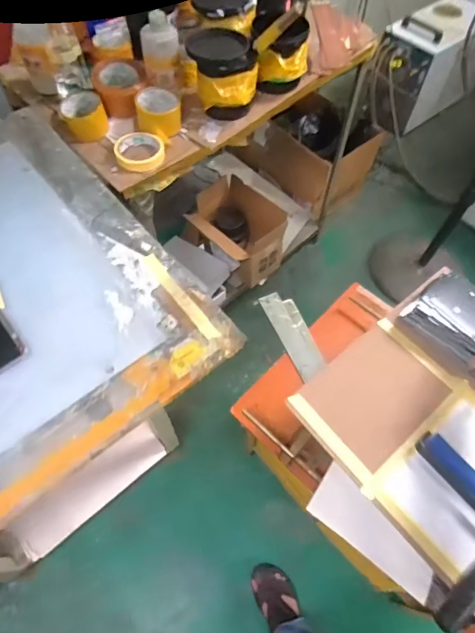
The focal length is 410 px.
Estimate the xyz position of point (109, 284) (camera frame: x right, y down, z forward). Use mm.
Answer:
(-199, -50, 632)

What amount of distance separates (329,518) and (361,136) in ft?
4.527

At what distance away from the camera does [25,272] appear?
0.645 meters

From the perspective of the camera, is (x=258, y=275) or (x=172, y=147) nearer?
(x=172, y=147)

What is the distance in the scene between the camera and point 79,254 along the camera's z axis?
66.3 cm

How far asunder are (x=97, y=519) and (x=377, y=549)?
2.782 feet

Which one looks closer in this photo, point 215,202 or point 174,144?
point 174,144

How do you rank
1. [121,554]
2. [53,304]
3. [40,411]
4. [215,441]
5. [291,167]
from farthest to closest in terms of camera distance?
[291,167] > [215,441] > [121,554] > [53,304] > [40,411]

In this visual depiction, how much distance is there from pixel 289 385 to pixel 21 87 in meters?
0.916

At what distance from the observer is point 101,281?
634mm

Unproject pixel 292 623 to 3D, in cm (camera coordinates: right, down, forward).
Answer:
(14.5, 81.2, 107.5)

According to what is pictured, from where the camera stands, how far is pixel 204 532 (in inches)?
51.31

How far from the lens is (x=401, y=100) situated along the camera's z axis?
6.286ft

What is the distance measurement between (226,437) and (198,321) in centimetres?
89.1

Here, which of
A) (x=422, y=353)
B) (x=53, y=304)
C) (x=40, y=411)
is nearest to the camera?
(x=40, y=411)

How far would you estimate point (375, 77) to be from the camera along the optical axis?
193.0cm

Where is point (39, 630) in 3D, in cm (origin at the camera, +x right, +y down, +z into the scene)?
(-54.0, 85.8, 111.0)

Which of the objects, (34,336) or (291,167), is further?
(291,167)

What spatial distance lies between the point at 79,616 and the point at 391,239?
1706mm

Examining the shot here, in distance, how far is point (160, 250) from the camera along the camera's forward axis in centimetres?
66.2

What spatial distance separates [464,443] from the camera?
651mm

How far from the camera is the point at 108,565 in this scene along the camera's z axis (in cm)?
118.8

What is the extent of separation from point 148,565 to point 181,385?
0.961 meters
